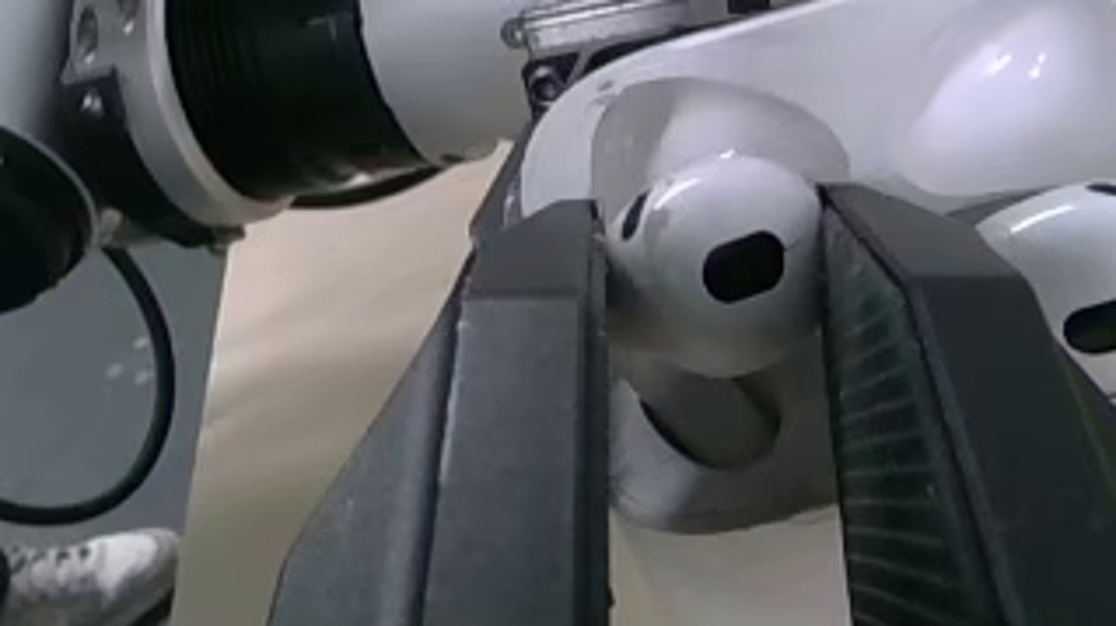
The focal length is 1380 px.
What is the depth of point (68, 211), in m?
0.258
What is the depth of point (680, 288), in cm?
10.1
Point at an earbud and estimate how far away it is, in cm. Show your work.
Pixel: (711, 253)
Edges: (713, 159), (713, 375)
Size in pixels = 375 - 159 = 216 px
Real size ~ 1.6 cm
Distance = focal length * real size / size in pixels = 1380 * 1.6 / 216 = 10.2 cm
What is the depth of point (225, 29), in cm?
25.7
